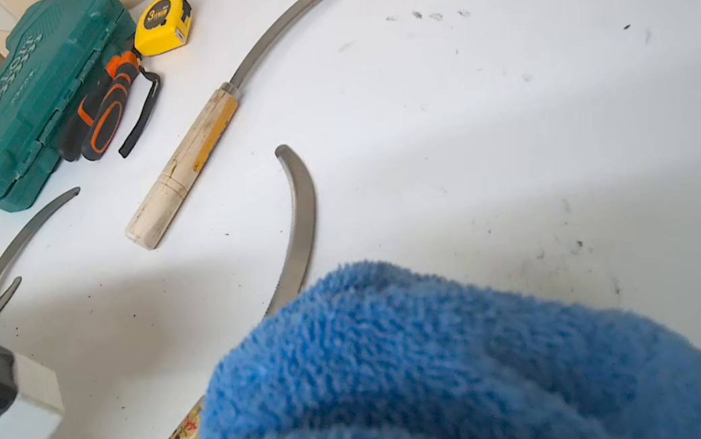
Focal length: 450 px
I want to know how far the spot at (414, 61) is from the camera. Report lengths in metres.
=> 0.316 metres
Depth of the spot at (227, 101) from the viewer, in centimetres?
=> 34.7 centimetres
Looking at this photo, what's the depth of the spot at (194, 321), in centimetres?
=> 27.1 centimetres
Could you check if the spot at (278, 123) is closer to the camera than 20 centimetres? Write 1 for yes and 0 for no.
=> 0
